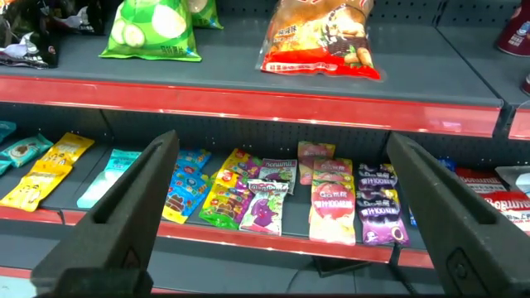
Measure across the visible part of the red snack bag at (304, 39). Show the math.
Real size: about 15.0 cm
Endpoints: (265, 39), (367, 39)
Size in the image = 367 - 265 = 102 px
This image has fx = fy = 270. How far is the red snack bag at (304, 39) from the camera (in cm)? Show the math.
Distance = focal length * real size / size in the image = 270 * 15.0 / 102 = 39.7 cm
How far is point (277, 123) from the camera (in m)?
0.790
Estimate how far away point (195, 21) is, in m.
0.518
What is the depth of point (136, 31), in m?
0.408
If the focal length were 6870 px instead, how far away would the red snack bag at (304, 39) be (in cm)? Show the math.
Distance = focal length * real size / size in the image = 6870 * 15.0 / 102 = 1010.3 cm
